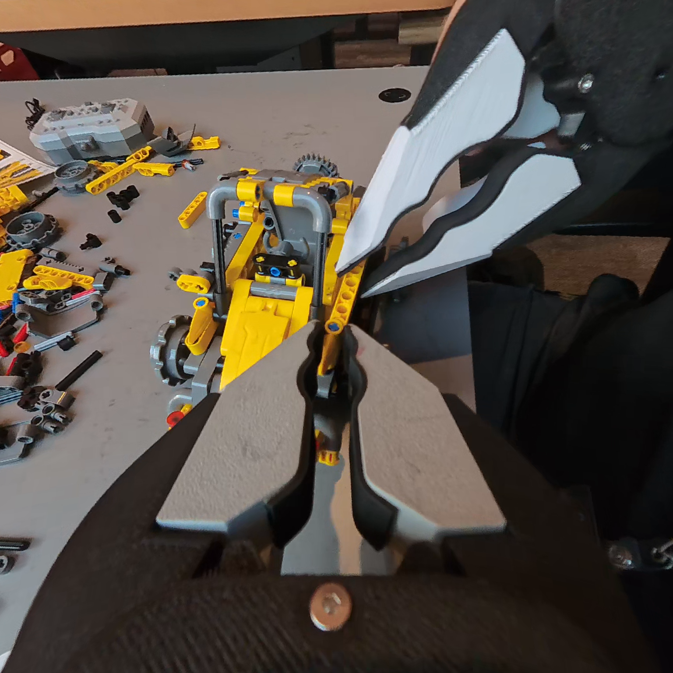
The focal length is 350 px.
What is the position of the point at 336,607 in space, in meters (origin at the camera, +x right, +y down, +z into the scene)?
(0.000, 0.040, 0.049)

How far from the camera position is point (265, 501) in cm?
6.5

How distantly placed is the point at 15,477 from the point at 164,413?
0.080 meters

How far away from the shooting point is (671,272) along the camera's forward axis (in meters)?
0.309

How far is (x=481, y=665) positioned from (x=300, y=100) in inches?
19.29

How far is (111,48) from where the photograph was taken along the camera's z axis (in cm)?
51.2

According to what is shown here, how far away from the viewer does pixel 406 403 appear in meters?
0.090

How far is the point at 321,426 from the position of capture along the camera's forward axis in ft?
0.497

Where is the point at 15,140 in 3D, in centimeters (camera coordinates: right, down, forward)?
(-36.4, -21.8, 41.6)

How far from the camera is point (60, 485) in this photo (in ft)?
0.580

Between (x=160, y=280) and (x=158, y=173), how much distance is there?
0.143 m

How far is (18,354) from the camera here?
220 millimetres

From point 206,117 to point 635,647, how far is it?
502 mm

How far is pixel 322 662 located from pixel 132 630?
0.084 feet

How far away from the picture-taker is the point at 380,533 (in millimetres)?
69

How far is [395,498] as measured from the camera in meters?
0.066

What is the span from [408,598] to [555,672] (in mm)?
19

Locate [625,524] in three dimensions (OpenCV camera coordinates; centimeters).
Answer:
(13.8, 9.1, 16.3)
